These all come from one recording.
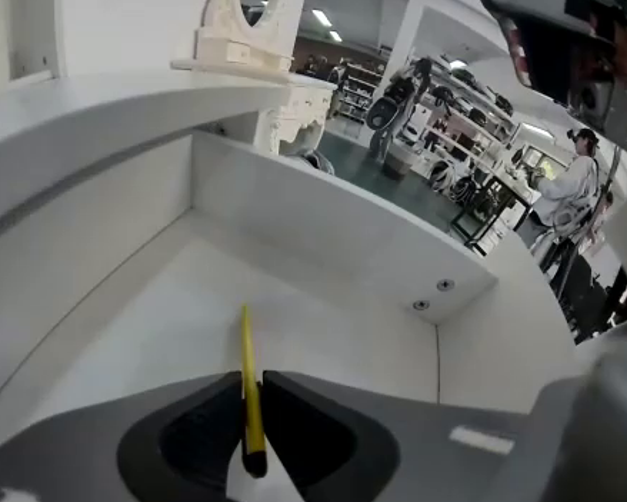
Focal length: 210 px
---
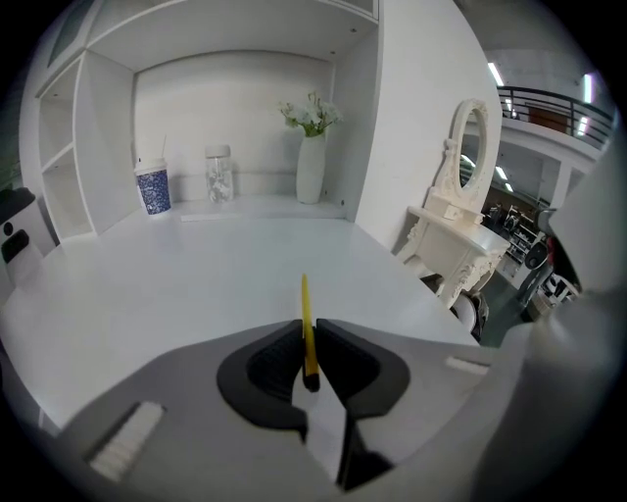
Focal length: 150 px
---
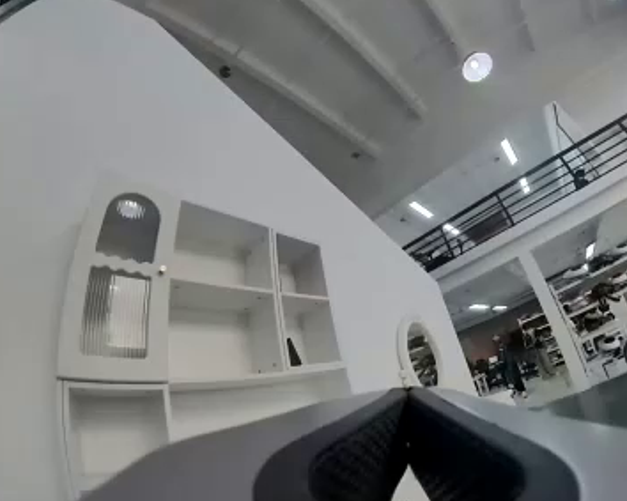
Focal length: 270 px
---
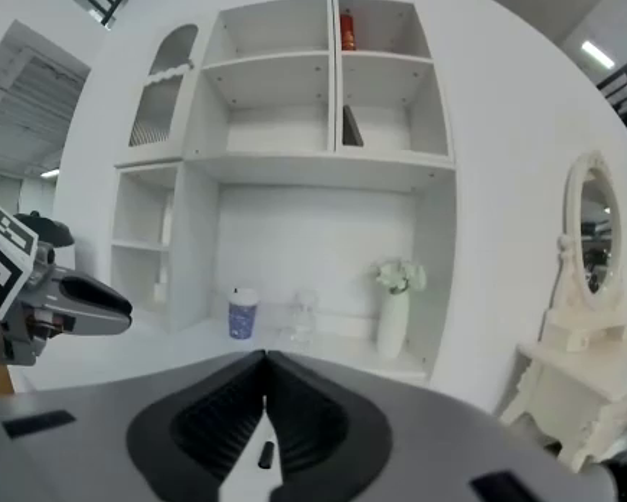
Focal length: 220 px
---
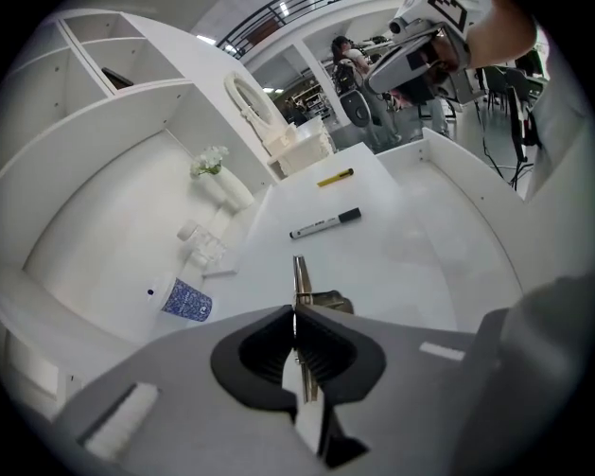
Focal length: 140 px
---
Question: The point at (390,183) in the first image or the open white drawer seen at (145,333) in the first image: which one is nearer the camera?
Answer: The nearer one is the open white drawer seen at (145,333) in the first image.

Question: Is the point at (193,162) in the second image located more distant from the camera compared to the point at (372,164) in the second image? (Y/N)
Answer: N

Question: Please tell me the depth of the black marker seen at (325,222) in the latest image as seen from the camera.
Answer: The camera is 26 cm from the black marker seen at (325,222) in the latest image.

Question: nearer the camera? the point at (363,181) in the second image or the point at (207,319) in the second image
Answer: That would be the point at (207,319) in the second image.

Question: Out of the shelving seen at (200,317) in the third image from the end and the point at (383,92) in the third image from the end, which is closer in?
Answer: The shelving seen at (200,317) in the third image from the end sits closer.

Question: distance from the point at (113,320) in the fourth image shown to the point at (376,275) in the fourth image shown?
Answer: They're about 54 cm apart.

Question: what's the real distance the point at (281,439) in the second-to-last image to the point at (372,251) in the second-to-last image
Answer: About 67 cm.

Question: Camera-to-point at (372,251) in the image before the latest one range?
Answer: It's roughly 72 cm from the lens.

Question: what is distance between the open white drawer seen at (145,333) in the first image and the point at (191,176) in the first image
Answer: The distance is about 15 cm.

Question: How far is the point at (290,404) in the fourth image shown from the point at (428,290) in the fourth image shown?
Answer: About 59 cm.

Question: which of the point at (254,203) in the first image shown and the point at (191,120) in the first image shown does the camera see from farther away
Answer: The point at (254,203) in the first image shown, by depth.

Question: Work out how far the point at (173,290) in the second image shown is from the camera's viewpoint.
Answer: That's 13 cm.

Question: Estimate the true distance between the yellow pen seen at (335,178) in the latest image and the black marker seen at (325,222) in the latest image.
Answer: 16 cm or so.

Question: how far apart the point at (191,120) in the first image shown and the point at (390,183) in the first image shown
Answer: ~290 cm

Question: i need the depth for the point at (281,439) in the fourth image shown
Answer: It's about 9 cm away.

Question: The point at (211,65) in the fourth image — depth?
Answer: 49 cm.

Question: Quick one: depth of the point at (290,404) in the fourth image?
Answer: Looks like 8 cm.

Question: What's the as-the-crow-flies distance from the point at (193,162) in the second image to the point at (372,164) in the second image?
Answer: Around 67 cm, point to point.

